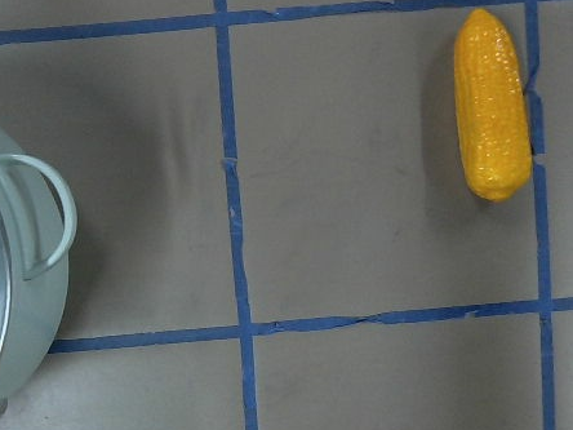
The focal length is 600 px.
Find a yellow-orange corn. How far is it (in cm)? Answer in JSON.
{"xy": [492, 124], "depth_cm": 42.4}
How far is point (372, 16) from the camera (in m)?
0.45
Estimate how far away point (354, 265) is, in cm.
46.5
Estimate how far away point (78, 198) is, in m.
0.46
